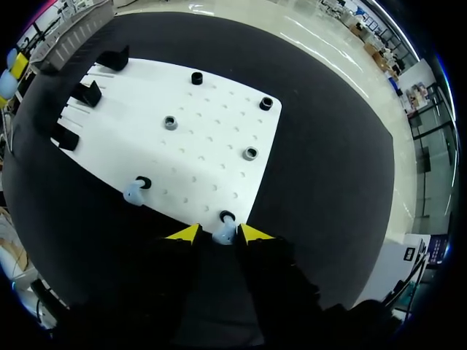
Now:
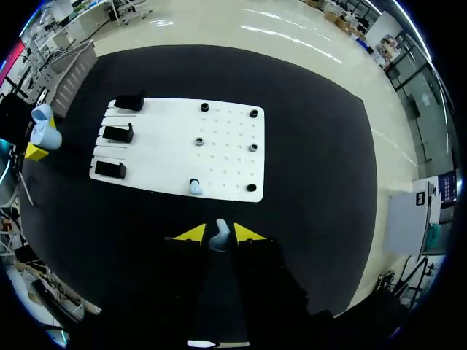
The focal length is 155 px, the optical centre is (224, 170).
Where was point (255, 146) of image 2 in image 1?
[254, 153]
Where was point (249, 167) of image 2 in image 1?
[234, 182]
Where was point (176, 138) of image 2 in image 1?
[144, 113]
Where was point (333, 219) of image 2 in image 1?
[328, 276]
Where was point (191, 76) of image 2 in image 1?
[197, 44]
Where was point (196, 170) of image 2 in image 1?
[153, 166]
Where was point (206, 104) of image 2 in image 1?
[199, 74]
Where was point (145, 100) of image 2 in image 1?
[130, 60]
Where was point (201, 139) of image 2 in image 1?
[173, 120]
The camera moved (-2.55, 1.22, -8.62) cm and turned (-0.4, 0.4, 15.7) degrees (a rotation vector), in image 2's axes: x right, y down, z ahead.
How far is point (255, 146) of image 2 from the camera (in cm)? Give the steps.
Match in image 1: (254, 153)
Lens distortion: small
Corrected for the turn = (254, 153) rotated by (0.4, -0.4, -15.7) degrees = (247, 145)
Parallax in x = 247 - 255 = -8 px, too small to triangulate
Depth by eye ~ 22.9 cm
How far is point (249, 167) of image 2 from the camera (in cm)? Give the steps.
Match in image 1: (234, 182)
Lens distortion: small
Corrected for the turn = (234, 182) rotated by (0.4, -0.4, -15.7) degrees = (236, 178)
Parallax in x = 236 - 249 = -13 px
Pixels from centre = 236 - 224 = 12 px
Depth = (focal length * move right - pixels from centre * move ahead) / parallax = (155 * (-2.55) - 12 * (-8.62)) / (-13) = (-395.25 - (-103.44)) / (-13) = -291.81 / (-13) = 22.4 cm
